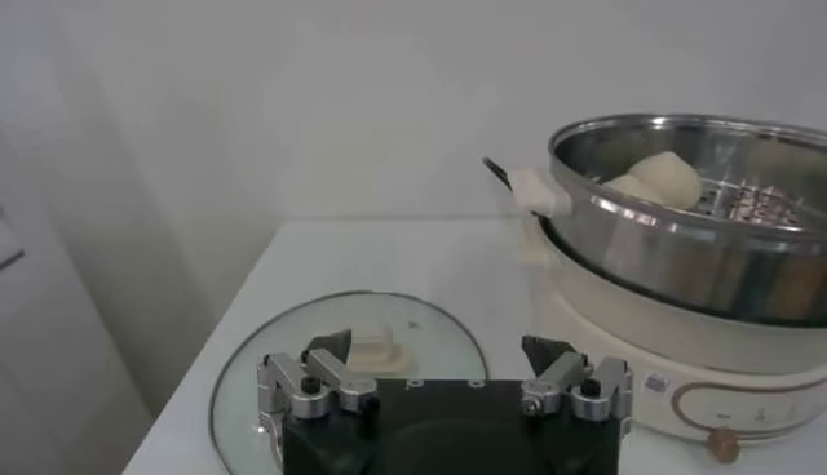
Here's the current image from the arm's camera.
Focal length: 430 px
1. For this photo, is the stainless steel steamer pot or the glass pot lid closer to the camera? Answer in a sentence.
The stainless steel steamer pot is the nearer one.
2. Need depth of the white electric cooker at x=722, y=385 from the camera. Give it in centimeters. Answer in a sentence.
The white electric cooker at x=722, y=385 sits about 34.4 cm away.
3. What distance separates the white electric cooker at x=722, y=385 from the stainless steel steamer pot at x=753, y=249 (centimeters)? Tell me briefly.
Roughly 13.0 cm.
